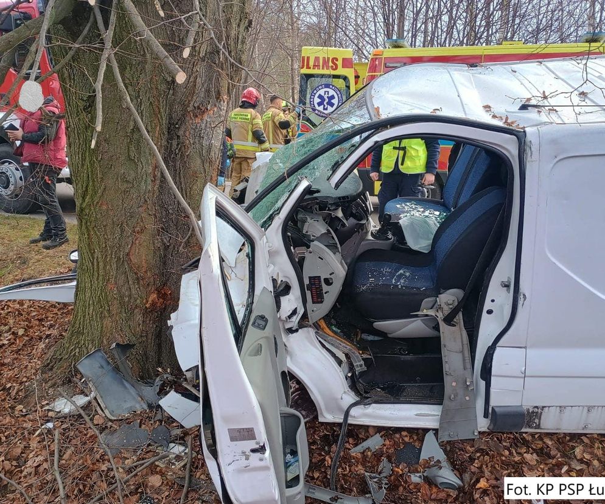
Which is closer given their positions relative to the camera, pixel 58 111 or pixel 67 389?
pixel 67 389

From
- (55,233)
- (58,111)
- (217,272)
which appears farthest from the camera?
(55,233)

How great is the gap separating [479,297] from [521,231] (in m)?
0.42

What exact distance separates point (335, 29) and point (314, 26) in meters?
0.98

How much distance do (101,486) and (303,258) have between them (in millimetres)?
1654

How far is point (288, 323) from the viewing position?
99.4 inches

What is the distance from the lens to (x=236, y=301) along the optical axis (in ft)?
7.89

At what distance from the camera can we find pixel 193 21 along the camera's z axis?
2.23 m

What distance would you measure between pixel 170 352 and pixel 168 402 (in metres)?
0.43

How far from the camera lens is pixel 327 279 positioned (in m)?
2.74

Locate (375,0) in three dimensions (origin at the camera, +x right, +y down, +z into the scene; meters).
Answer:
(1.60, -5.52, 10.12)

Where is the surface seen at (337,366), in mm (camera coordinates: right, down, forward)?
(196, 641, 2590)

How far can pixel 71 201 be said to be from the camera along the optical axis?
25.8 ft

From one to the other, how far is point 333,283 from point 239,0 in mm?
1910

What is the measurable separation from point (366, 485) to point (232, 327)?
132 centimetres

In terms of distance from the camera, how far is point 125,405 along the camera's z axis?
2.91 m

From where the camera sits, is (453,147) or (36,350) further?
(453,147)

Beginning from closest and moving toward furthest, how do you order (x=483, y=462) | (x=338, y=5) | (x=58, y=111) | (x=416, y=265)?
1. (x=483, y=462)
2. (x=416, y=265)
3. (x=58, y=111)
4. (x=338, y=5)

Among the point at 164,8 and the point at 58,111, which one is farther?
the point at 58,111

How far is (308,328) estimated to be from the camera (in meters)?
2.63

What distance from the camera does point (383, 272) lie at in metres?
3.06

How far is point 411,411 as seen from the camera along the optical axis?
8.56ft

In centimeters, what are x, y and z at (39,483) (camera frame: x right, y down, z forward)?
(-143, 125, 250)
